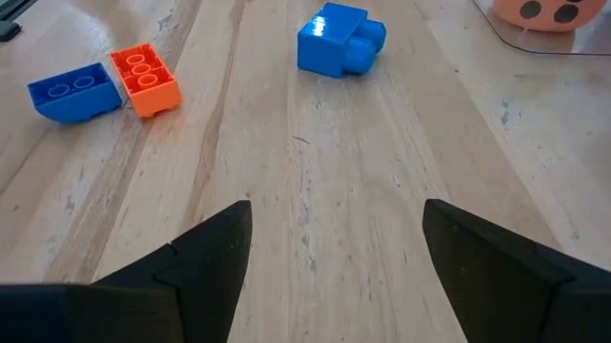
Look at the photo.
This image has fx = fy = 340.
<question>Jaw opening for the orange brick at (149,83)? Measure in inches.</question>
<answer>1.3 inches.</answer>
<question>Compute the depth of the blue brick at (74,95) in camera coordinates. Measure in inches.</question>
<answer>8.8 inches.</answer>
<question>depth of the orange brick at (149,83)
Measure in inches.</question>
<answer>9.7 inches.</answer>
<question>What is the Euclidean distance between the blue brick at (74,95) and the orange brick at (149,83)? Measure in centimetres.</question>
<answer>4.7 centimetres.</answer>
